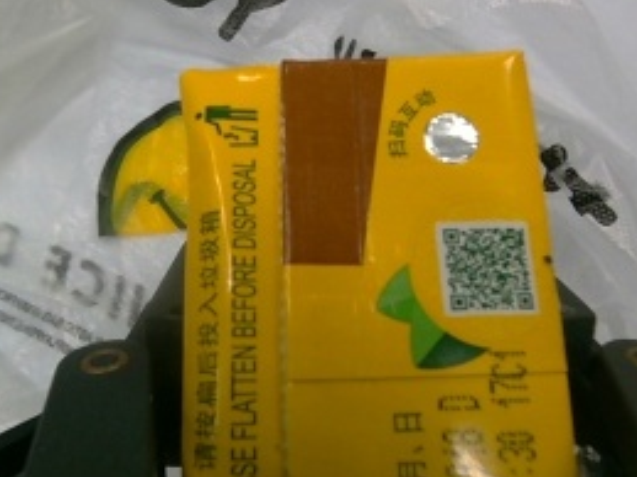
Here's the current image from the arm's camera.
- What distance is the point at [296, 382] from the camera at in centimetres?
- Around 6.8 centimeters.
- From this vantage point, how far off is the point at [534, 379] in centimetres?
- Around 6.8 centimeters.
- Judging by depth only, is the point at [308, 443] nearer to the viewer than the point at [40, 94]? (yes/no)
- Yes.
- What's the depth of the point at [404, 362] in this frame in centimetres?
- Around 6.8 centimeters.
